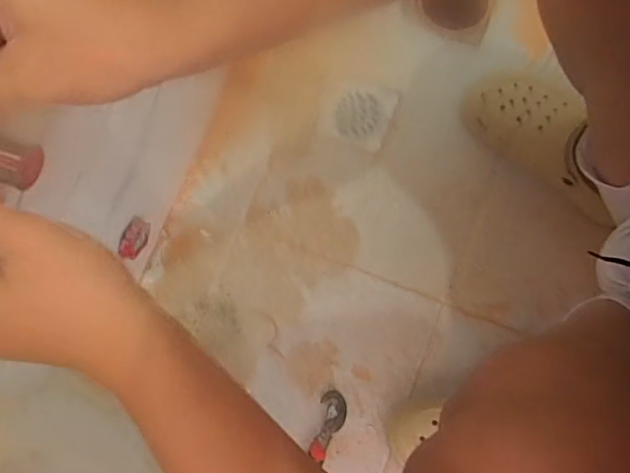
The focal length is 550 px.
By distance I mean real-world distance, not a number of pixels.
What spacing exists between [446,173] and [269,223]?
10.49 inches

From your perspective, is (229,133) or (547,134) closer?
(547,134)

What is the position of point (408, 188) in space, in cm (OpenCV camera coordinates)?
(13.6, -6.9, 79.5)

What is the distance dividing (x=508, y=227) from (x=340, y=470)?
399 millimetres

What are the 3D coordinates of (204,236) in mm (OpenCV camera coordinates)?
(-157, 1, 778)

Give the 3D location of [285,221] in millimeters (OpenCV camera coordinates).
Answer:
(-42, -21, 775)

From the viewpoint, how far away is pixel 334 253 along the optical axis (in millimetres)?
773

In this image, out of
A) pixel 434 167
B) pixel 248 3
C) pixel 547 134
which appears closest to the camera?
pixel 248 3

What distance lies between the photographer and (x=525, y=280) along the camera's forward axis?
2.447 ft

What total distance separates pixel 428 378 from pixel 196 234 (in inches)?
14.86

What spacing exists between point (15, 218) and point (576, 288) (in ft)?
2.243

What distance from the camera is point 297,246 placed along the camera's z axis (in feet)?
2.532

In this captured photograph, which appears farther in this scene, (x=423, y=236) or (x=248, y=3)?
(x=423, y=236)

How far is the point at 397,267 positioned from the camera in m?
0.771

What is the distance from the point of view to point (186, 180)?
0.800 meters

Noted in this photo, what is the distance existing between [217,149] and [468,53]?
40.4 cm

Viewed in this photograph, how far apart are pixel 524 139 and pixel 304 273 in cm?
34.8

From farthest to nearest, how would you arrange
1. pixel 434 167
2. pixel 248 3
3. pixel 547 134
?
pixel 434 167, pixel 547 134, pixel 248 3

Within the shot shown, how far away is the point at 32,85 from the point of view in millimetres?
261

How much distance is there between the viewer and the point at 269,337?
29.90 inches

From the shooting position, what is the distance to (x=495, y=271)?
2.482 ft

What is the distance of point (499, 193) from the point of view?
78.2 centimetres
